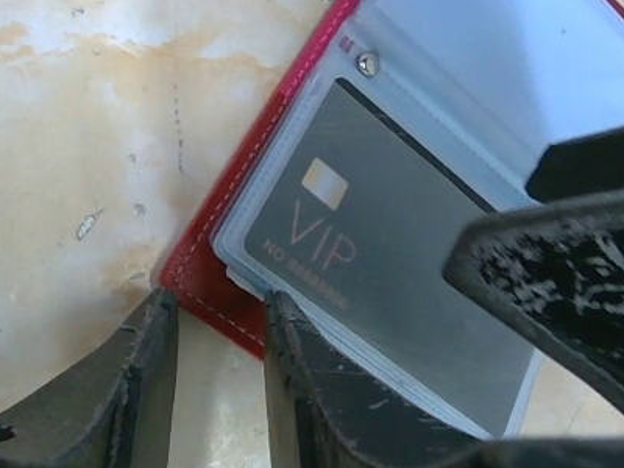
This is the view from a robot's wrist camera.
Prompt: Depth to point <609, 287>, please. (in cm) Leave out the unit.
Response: 10.1

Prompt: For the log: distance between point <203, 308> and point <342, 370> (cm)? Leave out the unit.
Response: 6.2

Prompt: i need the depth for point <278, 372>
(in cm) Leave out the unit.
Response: 11.8

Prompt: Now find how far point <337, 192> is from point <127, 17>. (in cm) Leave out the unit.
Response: 6.5

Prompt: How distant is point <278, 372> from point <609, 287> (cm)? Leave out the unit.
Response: 5.3

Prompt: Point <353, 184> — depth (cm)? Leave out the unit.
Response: 16.9

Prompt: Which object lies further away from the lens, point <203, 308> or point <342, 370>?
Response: point <203, 308>

